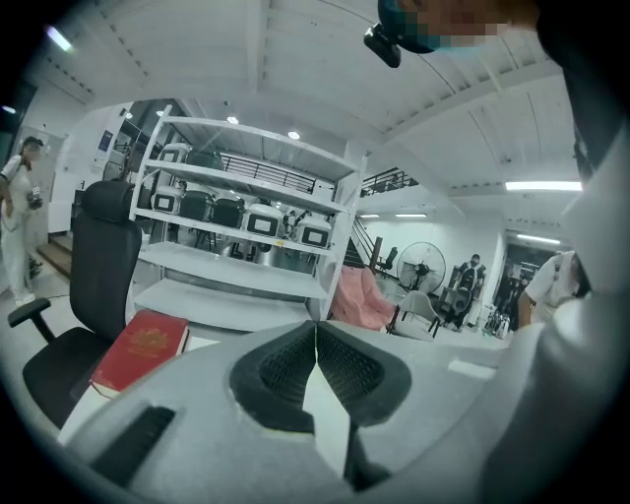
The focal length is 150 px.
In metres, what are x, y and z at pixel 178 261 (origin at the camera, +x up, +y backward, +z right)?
(-0.113, -1.061, -1.227)

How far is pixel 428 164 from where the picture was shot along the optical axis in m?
2.135

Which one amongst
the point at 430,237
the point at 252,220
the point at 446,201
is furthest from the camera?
the point at 430,237

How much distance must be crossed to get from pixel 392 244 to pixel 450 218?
2.224m

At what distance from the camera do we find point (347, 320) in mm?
1432

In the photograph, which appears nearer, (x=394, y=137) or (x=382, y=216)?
(x=394, y=137)

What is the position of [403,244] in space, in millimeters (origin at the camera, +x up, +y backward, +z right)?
(147, -4799, 3087)

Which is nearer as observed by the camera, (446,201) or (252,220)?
(252,220)

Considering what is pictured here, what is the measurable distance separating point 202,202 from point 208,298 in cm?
106.3

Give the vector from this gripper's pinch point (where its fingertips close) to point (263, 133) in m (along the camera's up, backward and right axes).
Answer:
(1.003, -0.897, -0.434)

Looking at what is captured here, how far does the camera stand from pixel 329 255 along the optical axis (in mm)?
1350

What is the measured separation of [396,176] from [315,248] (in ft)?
16.433

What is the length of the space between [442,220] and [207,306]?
18.459 ft

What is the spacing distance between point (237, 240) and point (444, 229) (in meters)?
5.364

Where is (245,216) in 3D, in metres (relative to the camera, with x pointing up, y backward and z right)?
(0.263, -1.115, -0.557)

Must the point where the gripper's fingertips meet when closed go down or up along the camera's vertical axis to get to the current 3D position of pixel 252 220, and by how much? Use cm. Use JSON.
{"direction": "up", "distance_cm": 28.0}

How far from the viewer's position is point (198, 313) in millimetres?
1163

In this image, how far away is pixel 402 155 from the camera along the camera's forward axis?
203.1cm

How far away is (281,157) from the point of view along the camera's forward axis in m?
1.420

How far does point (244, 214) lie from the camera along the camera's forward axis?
3.718 feet

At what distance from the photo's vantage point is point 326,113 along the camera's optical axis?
5.346 ft

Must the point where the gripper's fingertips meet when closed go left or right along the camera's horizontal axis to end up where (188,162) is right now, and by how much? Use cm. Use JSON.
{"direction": "left", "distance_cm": 110.9}

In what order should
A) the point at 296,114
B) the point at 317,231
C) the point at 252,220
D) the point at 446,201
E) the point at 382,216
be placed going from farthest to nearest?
the point at 382,216, the point at 446,201, the point at 296,114, the point at 317,231, the point at 252,220

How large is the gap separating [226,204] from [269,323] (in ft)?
4.094

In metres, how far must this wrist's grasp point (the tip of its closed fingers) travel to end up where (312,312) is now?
1.896

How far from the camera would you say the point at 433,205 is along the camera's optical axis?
3.685 meters

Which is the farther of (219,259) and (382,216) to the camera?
(382,216)
